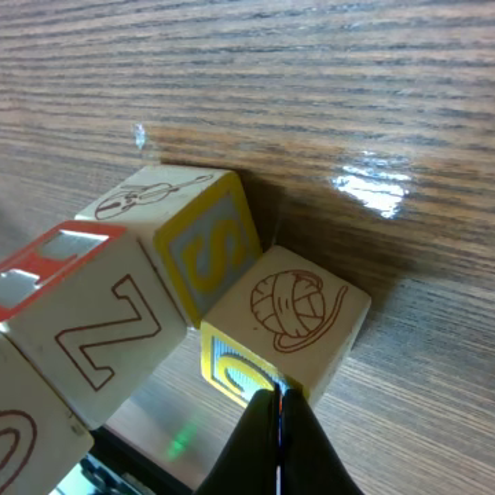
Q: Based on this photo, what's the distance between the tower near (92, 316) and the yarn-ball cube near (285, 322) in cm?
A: Roughly 4.0 centimeters.
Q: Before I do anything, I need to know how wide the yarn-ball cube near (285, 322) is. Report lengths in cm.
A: Roughly 3.1 centimeters.
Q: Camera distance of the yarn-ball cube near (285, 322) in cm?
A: Roughly 10.1 centimeters.
